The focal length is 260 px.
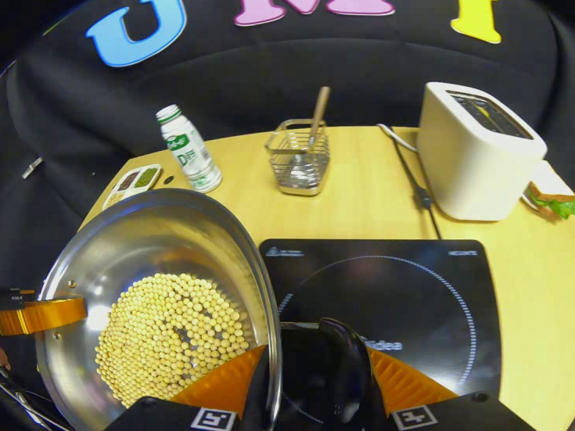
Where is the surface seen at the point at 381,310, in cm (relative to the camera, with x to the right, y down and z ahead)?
(8.7, 10.1, 20.8)

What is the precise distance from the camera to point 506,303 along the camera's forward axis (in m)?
0.205

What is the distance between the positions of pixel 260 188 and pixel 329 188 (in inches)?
5.01

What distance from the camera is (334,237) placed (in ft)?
1.140

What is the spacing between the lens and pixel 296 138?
0.430m

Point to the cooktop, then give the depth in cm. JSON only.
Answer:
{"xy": [387, 296], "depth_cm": 21.7}

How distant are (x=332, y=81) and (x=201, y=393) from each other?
70.7 centimetres

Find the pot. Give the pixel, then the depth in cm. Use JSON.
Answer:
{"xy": [152, 241], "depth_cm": 22.7}

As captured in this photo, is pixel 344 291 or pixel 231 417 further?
pixel 344 291

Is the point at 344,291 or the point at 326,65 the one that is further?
the point at 326,65

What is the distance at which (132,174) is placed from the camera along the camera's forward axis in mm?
612

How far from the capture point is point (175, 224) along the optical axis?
21.0 centimetres

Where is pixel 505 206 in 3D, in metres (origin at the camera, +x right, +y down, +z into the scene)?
(0.307, -0.025, 0.258)

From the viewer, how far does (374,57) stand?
19.41 inches

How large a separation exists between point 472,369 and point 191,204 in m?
0.298

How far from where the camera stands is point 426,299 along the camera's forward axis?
0.671ft

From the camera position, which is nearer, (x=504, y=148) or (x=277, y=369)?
(x=277, y=369)

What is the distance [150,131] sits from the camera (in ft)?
2.273

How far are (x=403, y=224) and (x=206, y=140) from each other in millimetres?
657
